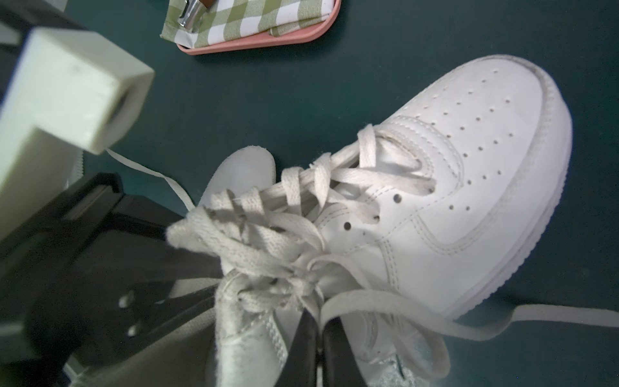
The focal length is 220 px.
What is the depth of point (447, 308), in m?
0.098
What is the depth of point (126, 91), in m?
0.074
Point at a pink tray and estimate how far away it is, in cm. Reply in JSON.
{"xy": [312, 33], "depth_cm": 20.8}
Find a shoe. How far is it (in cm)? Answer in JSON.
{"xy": [392, 249], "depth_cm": 10.1}
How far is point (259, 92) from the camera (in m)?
0.241
